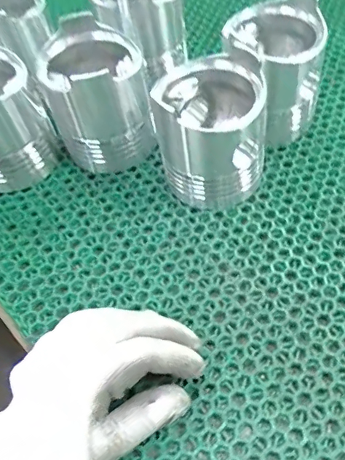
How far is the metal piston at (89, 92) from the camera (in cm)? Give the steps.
Edges: (65, 16), (129, 168)
Physical span: about 14.5 cm
Span in pixels = sqrt((129 - 65)^2 + (168 - 16)^2) = 165 px
Focal length: about 450 px
Distance = focal length * physical span / span in pixels = 450 * 14.5 / 165 = 39.5 cm
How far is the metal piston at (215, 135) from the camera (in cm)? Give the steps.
Edges: (208, 55), (208, 209)
Physical span: about 12.5 cm
Span in pixels = 209 - 55 = 154 px
Distance = focal length * physical span / span in pixels = 450 * 12.5 / 154 = 36.5 cm
